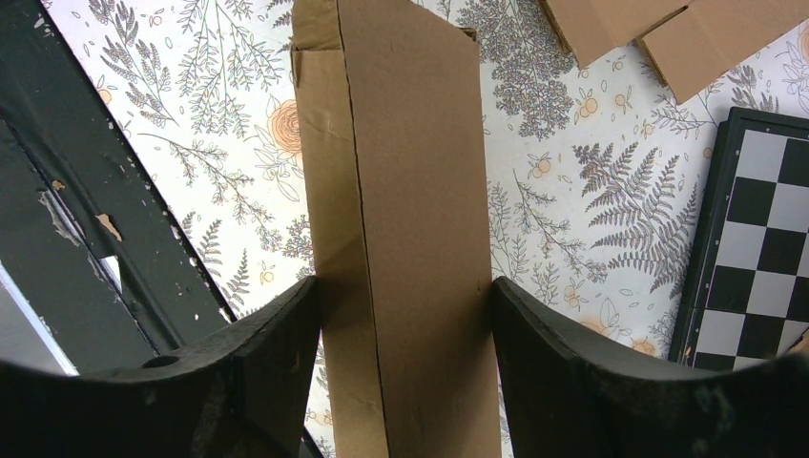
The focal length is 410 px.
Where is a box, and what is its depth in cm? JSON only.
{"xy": [385, 64], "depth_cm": 10.8}
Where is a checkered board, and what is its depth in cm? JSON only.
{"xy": [742, 317], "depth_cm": 33.2}
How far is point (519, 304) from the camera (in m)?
0.109
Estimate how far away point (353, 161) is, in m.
0.104
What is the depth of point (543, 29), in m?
0.312
